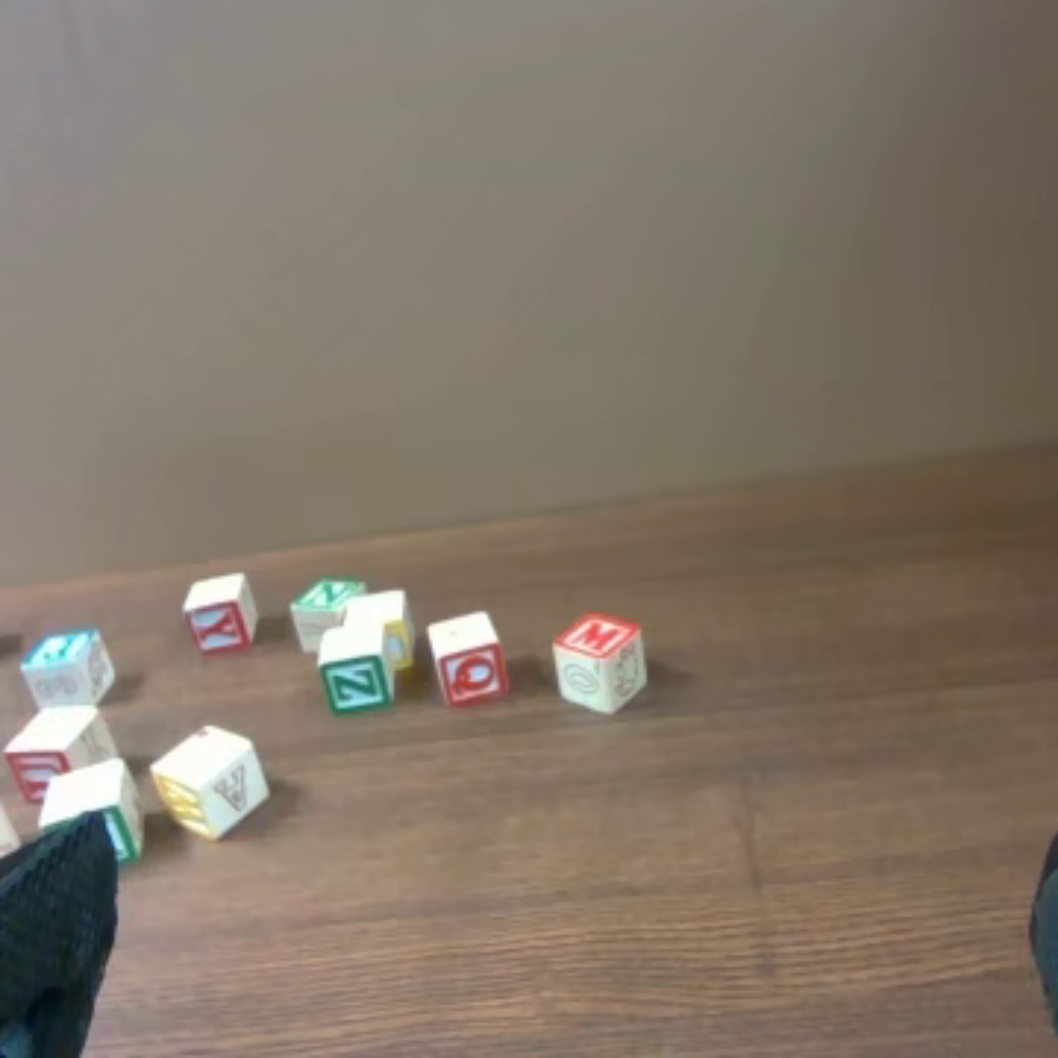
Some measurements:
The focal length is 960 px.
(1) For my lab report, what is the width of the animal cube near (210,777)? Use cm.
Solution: 4.1 cm
